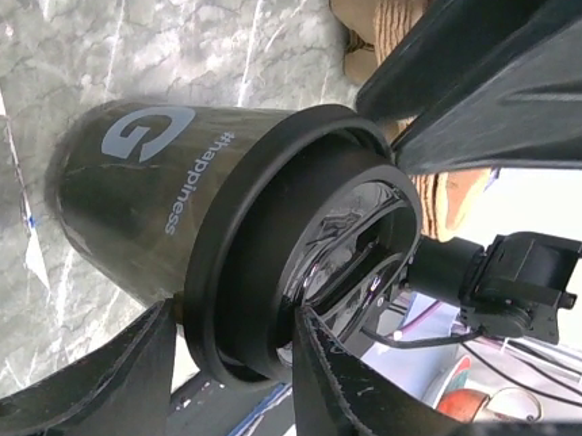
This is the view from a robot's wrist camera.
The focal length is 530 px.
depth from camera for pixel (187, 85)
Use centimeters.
The depth is 23.2 cm.

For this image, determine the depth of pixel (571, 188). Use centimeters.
70.3 cm.

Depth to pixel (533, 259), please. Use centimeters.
Somewhere near 44.6 cm.

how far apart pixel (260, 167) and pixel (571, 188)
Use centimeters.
Roughly 68.1 cm.

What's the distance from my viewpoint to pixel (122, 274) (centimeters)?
The depth is 15.8 cm.

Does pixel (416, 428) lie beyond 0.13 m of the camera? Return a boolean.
False

